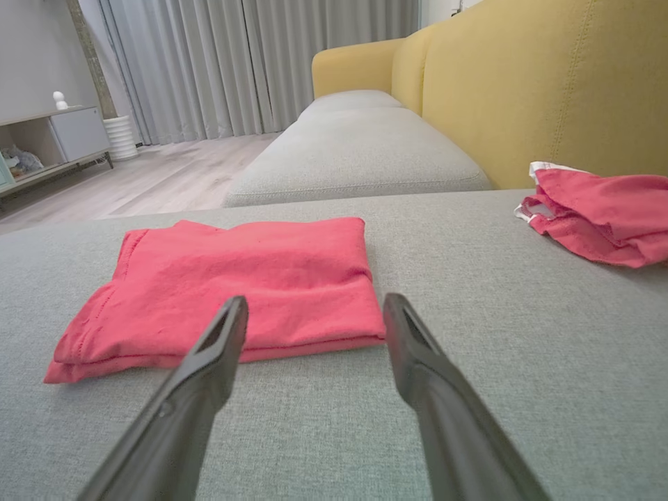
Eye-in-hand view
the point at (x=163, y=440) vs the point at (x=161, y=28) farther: The point at (x=161, y=28)
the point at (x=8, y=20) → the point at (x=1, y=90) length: 0.55 metres
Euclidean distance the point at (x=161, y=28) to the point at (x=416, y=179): 3.76 metres
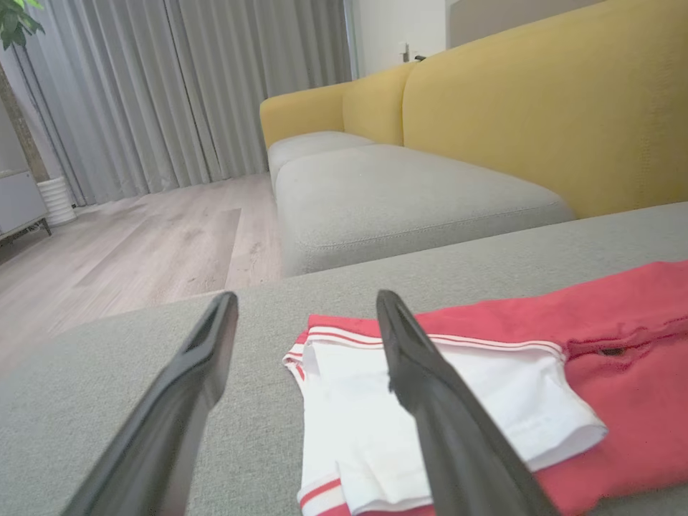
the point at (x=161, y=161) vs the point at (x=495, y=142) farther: The point at (x=161, y=161)
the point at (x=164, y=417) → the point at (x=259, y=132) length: 3.68 metres
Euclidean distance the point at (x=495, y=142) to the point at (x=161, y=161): 3.27 metres
